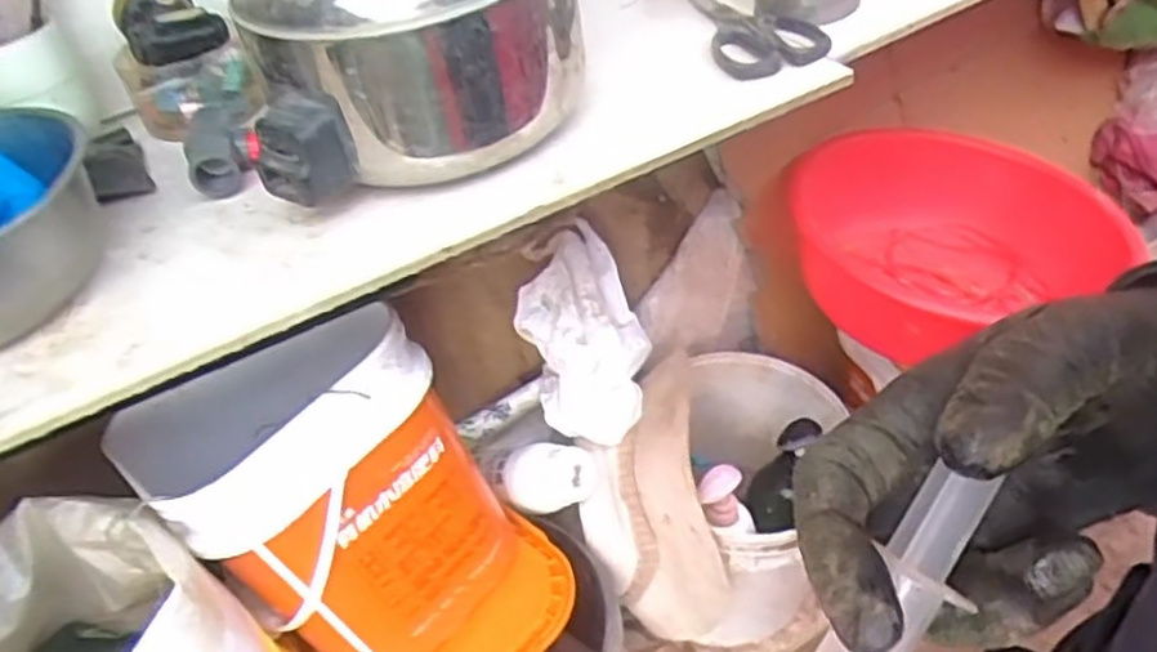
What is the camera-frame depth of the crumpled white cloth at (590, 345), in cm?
99.4
